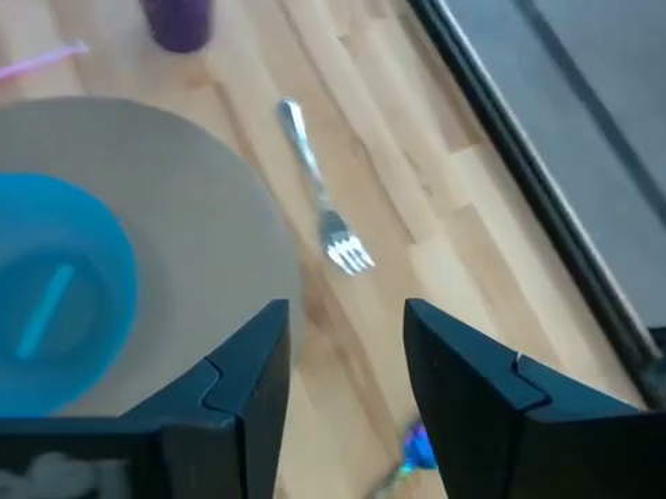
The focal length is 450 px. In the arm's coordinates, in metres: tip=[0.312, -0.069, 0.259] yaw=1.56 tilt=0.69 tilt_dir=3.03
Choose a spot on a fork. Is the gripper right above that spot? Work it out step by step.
Fork: at (342, 244)
Where the gripper would land: (296, 376)
Error right in the picture ≈ 0.039 m
Error up in the picture ≈ 0.113 m
Picture right, in the arm's axes = (cos(yaw), sin(yaw)) = (cos(1.56), sin(1.56)) = (0.011, 1.000)
Picture up, in the arm's axes = (-sin(yaw), cos(yaw)) = (-1.000, 0.011)
Move = error right × picture right + error up × picture up = 0.039 × (0.011, 1.000) + 0.113 × (-1.000, 0.011) = (-0.113, 0.040) m
Goal = tip + move = (0.312, -0.069) + (-0.113, 0.040) = (0.199, -0.029) m
Length of the move = √((-0.113)² + 0.040²) = 0.120 m
Lined up (within 0.02 m)? 0.120 ≥ 0.02, so no
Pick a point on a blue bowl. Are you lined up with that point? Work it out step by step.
Blue bowl: at (6, 272)
Where the gripper would land: (296, 376)
Error right in the picture ≈ -0.232 m
Error up in the picture ≈ 0.076 m
Picture right, in the arm's axes = (cos(yaw), sin(yaw)) = (cos(1.56), sin(1.56)) = (0.011, 1.000)
Picture up, in the arm's axes = (-sin(yaw), cos(yaw)) = (-1.000, 0.011)
Move = error right × picture right + error up × picture up = -0.232 × (0.011, 1.000) + 0.076 × (-1.000, 0.011) = (-0.079, -0.231) m
Goal = tip + move = (0.312, -0.069) + (-0.079, -0.231) = (0.233, -0.300) m
Length of the move = √((-0.079)² + (-0.231)²) = 0.244 m
Lined up (within 0.02 m)? 0.244 ≥ 0.02, so no
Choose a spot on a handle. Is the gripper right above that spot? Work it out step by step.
Handle: at (290, 110)
Where the gripper would land: (296, 376)
Error right in the picture ≈ -0.010 m
Error up in the picture ≈ 0.247 m
Picture right, in the arm's axes = (cos(yaw), sin(yaw)) = (cos(1.56), sin(1.56)) = (0.011, 1.000)
Picture up, in the arm's axes = (-sin(yaw), cos(yaw)) = (-1.000, 0.011)
Move = error right × picture right + error up × picture up = -0.010 × (0.011, 1.000) + 0.247 × (-1.000, 0.011) = (-0.247, -0.007) m
Goal = tip + move = (0.312, -0.069) + (-0.247, -0.007) = (0.065, -0.076) m
Length of the move = √((-0.247)² + (-0.007)²) = 0.247 m
Lined up (within 0.02 m)? 0.247 ≥ 0.02, so no
